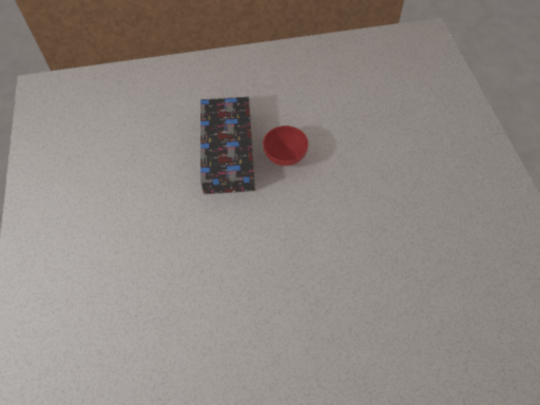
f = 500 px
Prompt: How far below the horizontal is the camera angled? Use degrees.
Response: 58 degrees

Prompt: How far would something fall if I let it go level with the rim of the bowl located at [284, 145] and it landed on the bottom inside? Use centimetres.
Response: 3.7 cm

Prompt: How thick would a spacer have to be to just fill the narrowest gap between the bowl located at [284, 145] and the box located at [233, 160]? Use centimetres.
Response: 1.9 cm

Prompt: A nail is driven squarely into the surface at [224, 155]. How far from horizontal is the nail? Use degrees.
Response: 90 degrees

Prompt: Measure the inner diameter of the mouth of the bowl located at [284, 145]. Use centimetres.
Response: 7.9 cm

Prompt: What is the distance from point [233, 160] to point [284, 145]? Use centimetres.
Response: 11.9 cm

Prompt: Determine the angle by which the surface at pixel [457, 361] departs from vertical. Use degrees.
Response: 90 degrees

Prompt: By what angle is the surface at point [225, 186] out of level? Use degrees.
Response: 90 degrees

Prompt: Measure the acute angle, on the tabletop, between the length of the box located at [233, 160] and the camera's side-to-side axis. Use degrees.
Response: 86 degrees

